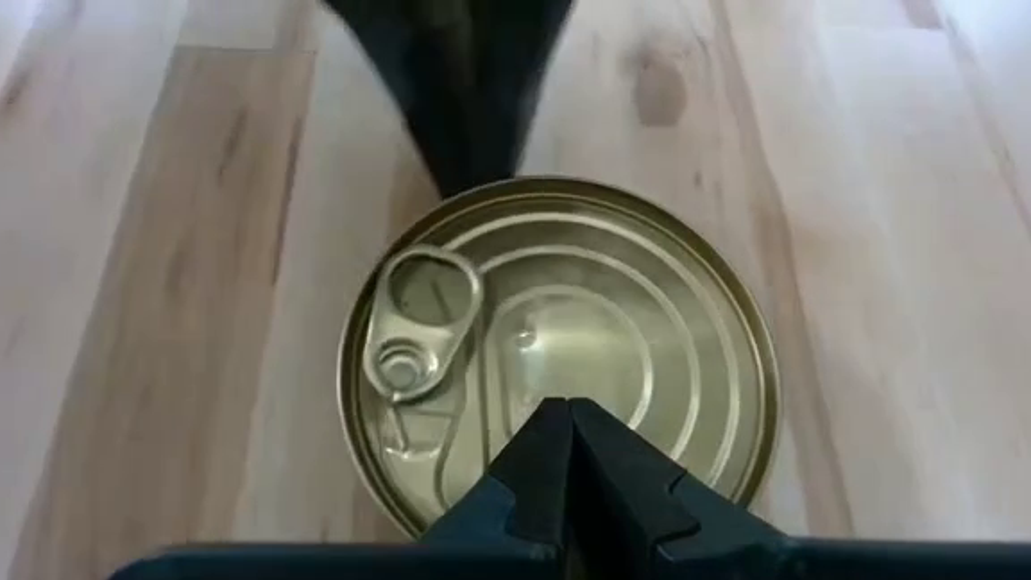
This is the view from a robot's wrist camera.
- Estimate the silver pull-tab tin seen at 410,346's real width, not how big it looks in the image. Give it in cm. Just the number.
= 1.9
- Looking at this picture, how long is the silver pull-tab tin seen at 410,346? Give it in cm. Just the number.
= 3.1
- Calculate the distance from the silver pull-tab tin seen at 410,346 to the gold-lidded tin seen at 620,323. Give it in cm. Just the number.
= 4.6
